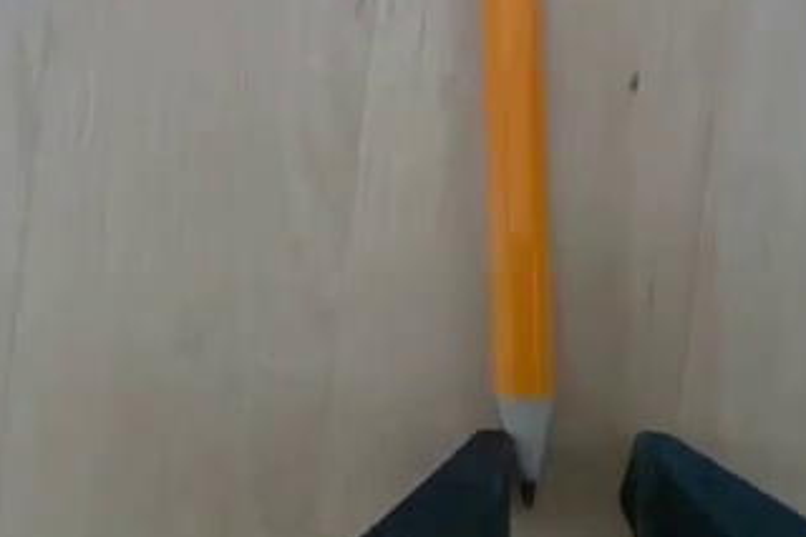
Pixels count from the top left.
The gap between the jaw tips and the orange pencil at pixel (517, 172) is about 0.040m.
